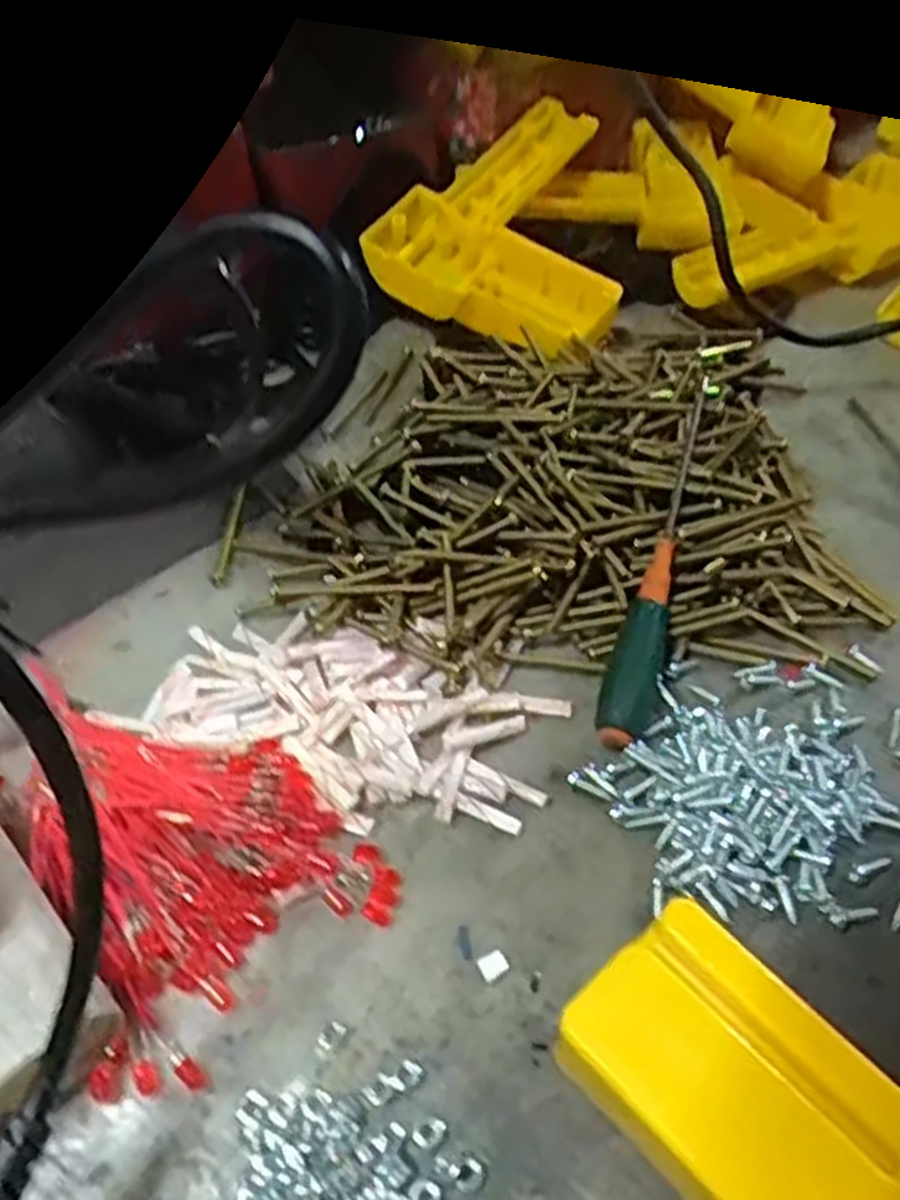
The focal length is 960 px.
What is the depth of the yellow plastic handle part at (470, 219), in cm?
46.4
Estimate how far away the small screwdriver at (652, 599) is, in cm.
33.3
